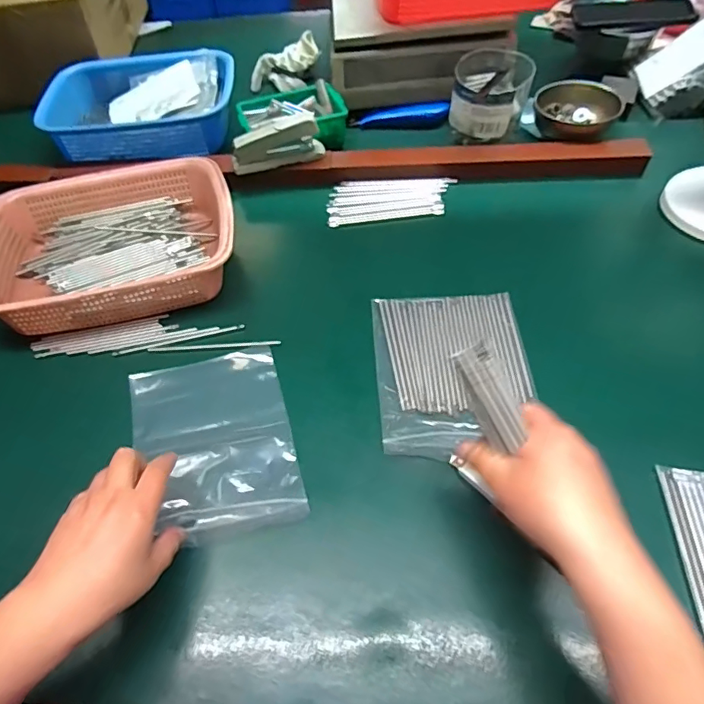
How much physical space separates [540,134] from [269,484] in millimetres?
631

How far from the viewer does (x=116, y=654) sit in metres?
0.349

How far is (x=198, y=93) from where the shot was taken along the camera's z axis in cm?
79.2

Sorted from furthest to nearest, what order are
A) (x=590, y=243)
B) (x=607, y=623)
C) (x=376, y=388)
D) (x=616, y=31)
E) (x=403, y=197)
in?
(x=616, y=31), (x=590, y=243), (x=403, y=197), (x=376, y=388), (x=607, y=623)

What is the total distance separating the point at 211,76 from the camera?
815mm

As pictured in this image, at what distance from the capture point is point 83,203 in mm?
638

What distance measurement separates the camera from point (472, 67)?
30.06 inches

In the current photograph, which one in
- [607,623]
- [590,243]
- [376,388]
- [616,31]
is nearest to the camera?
[607,623]

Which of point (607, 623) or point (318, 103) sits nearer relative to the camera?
point (607, 623)

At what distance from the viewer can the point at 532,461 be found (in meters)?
0.338

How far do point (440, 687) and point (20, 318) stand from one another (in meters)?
0.517

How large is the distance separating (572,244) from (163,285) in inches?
22.88

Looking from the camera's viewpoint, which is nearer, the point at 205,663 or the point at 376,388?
the point at 205,663

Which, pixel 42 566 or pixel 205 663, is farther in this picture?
pixel 205 663

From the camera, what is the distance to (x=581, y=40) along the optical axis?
2.867ft

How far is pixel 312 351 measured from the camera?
555mm

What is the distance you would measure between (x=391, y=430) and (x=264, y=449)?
0.386 ft

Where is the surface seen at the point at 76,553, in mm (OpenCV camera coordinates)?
(-174, 128, 298)

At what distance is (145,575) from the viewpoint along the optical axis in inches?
12.79

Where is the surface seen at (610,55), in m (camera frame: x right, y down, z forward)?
(0.389, -0.451, 0.870)

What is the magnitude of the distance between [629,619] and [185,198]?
0.626m

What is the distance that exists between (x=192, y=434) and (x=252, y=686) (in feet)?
0.717

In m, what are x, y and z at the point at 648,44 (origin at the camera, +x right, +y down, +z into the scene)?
(0.442, -0.462, 0.867)
